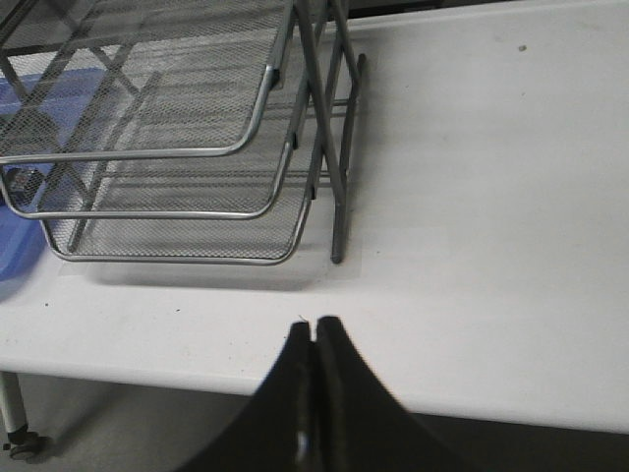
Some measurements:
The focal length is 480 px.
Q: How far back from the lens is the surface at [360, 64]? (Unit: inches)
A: Around 21.8 inches.
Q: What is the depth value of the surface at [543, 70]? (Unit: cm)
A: Around 49.6 centimetres.
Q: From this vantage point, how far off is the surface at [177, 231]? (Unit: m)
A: Around 0.478 metres.
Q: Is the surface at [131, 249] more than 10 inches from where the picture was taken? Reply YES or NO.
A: YES.
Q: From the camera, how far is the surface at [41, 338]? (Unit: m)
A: Around 0.454 metres.
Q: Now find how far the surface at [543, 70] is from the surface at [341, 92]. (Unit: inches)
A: Around 8.1 inches.
